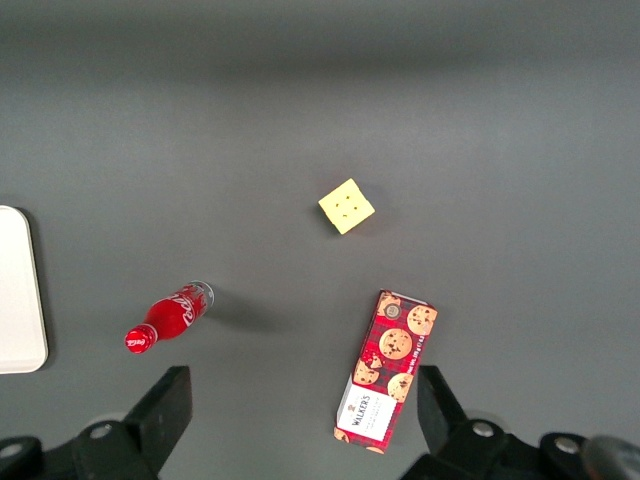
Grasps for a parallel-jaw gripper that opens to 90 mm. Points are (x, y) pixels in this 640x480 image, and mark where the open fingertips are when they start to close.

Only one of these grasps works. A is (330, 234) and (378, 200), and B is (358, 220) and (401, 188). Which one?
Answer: A

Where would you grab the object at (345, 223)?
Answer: [[323, 221], [367, 190]]

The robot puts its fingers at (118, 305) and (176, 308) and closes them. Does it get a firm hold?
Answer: No

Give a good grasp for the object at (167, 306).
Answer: [[139, 312], [167, 345]]

